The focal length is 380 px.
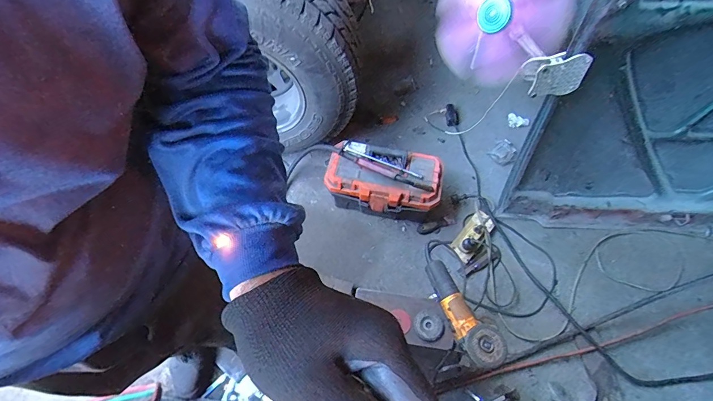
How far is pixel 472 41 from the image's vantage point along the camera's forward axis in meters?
1.20

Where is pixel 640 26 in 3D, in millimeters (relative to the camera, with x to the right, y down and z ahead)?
(581, -355, 774)

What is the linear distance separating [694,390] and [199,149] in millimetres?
1615

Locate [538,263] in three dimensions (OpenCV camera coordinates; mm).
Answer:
(669, 230, 1389)

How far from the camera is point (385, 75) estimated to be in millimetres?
1738

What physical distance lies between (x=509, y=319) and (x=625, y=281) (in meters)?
0.46

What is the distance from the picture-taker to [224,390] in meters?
1.15

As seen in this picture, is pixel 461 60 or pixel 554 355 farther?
pixel 461 60

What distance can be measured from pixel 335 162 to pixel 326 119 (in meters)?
0.15

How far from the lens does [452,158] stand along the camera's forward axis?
1.54 meters

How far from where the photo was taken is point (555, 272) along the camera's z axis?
1.37 metres

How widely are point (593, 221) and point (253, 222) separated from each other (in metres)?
1.48

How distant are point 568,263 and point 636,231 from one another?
31.6 cm

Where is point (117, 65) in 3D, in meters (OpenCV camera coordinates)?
(-0.134, -0.075, 0.211)

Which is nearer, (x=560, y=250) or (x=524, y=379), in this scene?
(x=524, y=379)

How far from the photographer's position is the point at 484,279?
131.9cm

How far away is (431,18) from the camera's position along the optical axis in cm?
156.2

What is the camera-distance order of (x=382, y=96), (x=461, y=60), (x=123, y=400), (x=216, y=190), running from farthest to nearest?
(x=382, y=96) > (x=461, y=60) > (x=123, y=400) > (x=216, y=190)

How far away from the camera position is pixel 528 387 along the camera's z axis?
115.2 centimetres

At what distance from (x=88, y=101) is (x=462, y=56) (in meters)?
1.30

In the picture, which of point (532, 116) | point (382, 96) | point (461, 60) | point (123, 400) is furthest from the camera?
point (382, 96)

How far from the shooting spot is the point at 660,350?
48.86 inches
